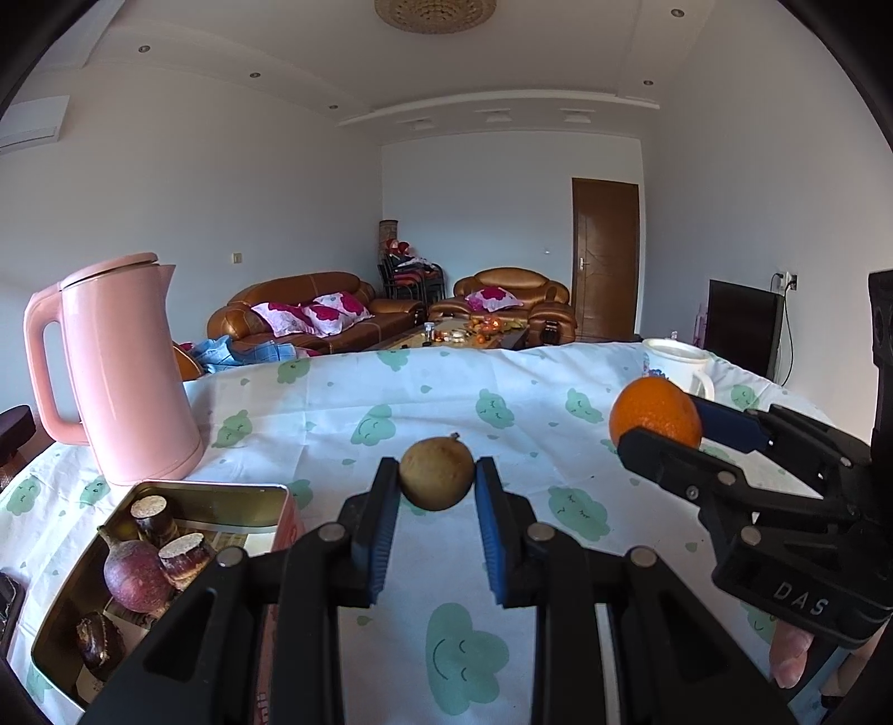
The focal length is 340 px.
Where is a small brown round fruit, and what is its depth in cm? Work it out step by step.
Position in the image: (435, 467)
Opposite edges: (400, 481), (474, 466)
Apparent span = sqrt((474 - 400)^2 + (481 - 466)^2) = 76 px
Real span ≈ 2.5 cm
Distance from the camera = focal length * real span / apparent span = 340 * 2.5 / 76 = 11.2 cm
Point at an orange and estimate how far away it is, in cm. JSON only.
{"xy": [652, 404], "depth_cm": 11.8}
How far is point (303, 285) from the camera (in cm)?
290.6
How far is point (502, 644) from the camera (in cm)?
14.1
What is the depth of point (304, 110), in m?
2.585
